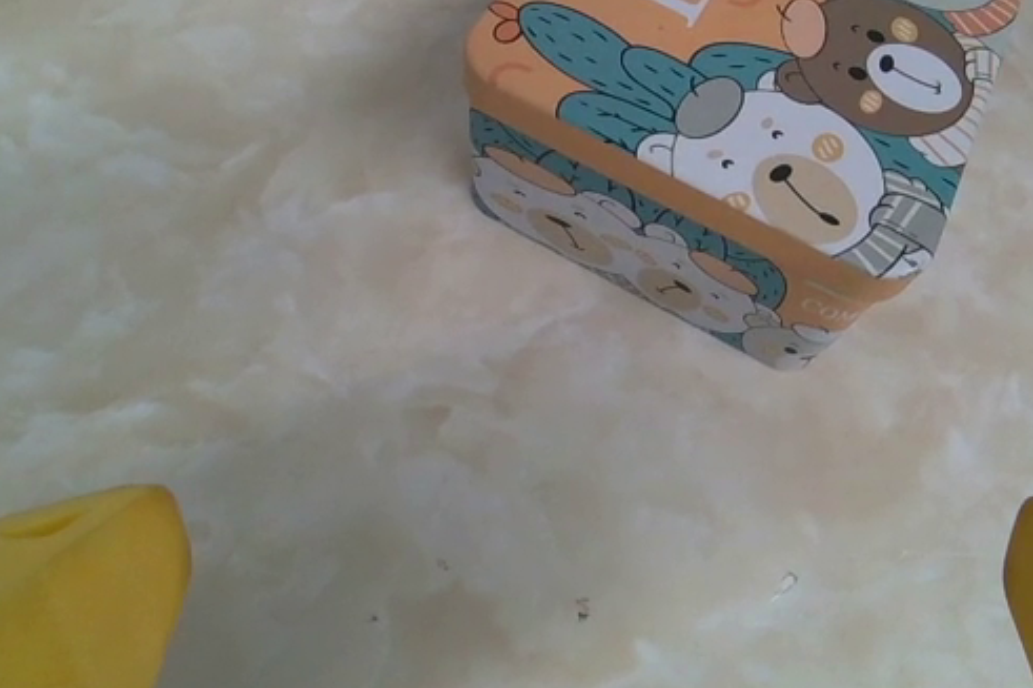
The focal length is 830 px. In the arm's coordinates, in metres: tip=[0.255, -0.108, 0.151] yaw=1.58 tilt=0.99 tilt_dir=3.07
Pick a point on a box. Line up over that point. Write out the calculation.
Box: pixel (733, 74)
Going straight down, the gripper lands at: (520, 637)
Offset right in the picture ≈ 0.043 m
Offset up in the picture ≈ 0.129 m
Picture right, in the arm's axes = (cos(yaw), sin(yaw)) = (cos(1.58), sin(1.58)) = (-0.009, 1.000)
Picture up, in the arm's axes = (-sin(yaw), cos(yaw)) = (-1.000, -0.009)
Move = offset right * picture right + offset up * picture up = 0.043 * (-0.009, 1.000) + 0.129 * (-1.000, -0.009) = (-0.129, 0.042) m
Target = tip + move = (0.255, -0.108) + (-0.129, 0.042) = (0.126, -0.066) m
Length of the move = sqrt((-0.129)^2 + 0.042^2) = 0.136 m
Lined up to begin with (within 0.02 m)? 0.136 >= 0.02, so no
